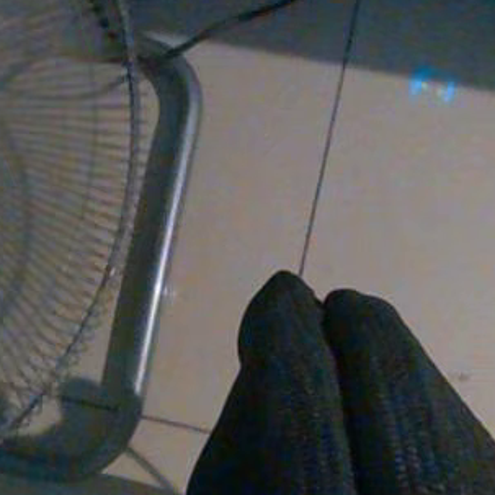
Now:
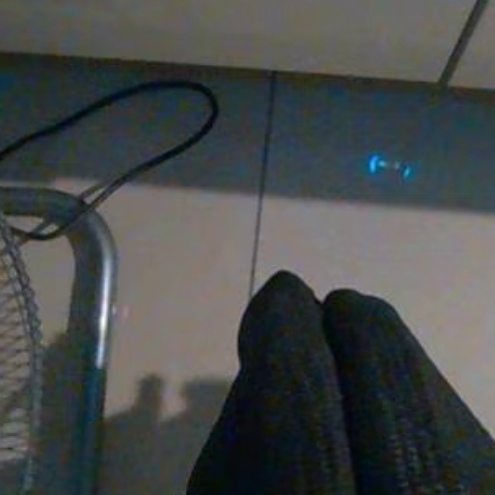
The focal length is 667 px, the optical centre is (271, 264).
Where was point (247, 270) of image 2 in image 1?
[327, 128]
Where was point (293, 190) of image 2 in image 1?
[377, 59]
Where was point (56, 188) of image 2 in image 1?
[152, 38]
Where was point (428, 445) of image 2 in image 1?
on the gripper
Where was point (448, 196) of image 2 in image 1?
out of view
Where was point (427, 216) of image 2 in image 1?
out of view
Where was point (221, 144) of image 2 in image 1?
[311, 13]
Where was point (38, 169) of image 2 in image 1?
[134, 20]
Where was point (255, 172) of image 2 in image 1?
[342, 41]
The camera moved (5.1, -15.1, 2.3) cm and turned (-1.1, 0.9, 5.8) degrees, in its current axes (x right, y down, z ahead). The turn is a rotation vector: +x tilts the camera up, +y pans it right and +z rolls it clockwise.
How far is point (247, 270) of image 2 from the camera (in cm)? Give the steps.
In image 1: (327, 128)
Lens distortion: small
Without the rotation = (327, 128) rotated by (1.1, -0.9, -5.8) degrees = (302, 110)
Shift in y = 110 - 270 = -160 px
Pixels from centre = 110 - 264 = -154 px
Depth = (focal length * move down - pixels from centre * move ahead) / shift = (667 * (-15.1) - (-154) * 2.3) / (-160) = (-10071.7 - (-354.2)) / (-160) = -9717.5 / (-160) = 60.7 cm
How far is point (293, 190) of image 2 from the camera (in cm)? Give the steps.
In image 1: (377, 59)
Lens distortion: small
Without the rotation = (377, 59) rotated by (1.1, -0.9, -5.8) degrees = (345, 36)
Shift in y = 36 - 190 = -154 px
Pixels from centre = 36 - 264 = -228 px
Depth = (focal length * move down - pixels from centre * move ahead) / shift = (667 * (-15.1) - (-228) * 2.3) / (-154) = (-10071.7 - (-524.4)) / (-154) = -9547.3 / (-154) = 62.0 cm
